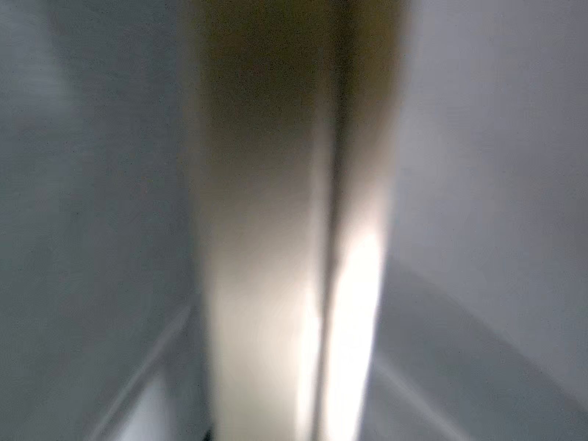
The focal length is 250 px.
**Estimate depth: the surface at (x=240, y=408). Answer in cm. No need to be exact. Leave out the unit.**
11

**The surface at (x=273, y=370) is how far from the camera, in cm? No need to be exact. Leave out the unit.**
12

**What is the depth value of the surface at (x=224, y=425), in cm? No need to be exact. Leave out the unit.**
11

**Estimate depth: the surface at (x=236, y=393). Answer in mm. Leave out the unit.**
111

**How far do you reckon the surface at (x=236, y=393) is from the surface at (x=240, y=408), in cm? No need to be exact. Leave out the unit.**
1

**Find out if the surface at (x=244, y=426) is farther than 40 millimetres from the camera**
Yep

